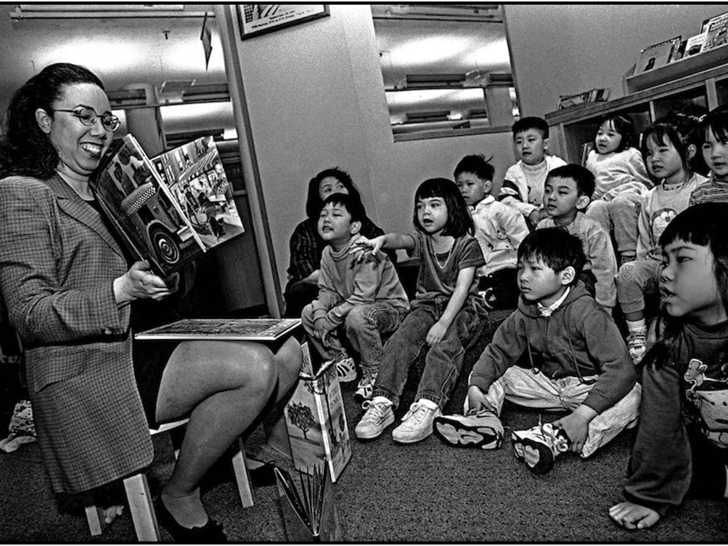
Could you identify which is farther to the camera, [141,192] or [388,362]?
[388,362]

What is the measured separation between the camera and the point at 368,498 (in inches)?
53.3

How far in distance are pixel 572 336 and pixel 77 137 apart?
125 cm

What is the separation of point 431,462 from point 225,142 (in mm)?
4319

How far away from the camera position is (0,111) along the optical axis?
5177 millimetres

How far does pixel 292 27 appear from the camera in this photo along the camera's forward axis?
2.96m

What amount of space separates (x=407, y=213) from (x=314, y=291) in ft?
2.78

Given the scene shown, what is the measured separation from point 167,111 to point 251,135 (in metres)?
2.96

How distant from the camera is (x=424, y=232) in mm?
2062

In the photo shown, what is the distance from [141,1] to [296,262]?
1.74 m

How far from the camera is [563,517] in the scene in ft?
3.82

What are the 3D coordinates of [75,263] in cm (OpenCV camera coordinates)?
(-53, -2, 112)

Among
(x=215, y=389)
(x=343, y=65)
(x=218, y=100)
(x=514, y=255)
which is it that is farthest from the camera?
(x=218, y=100)

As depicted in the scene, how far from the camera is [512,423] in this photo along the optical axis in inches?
65.6

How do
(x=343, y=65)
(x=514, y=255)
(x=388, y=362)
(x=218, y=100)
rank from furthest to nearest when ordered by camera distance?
(x=218, y=100) > (x=343, y=65) > (x=514, y=255) > (x=388, y=362)

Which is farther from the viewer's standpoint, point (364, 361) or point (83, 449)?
point (364, 361)

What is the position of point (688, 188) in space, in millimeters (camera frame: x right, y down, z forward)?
(1062, -278, 2042)

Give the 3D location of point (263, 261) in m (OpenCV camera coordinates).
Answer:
(-0.53, -0.06, 3.24)

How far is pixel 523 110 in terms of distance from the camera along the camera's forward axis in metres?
3.75

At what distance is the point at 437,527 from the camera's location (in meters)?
1.20

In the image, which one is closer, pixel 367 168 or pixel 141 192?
pixel 141 192

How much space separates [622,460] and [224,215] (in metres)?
1.00

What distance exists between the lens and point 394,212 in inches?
120
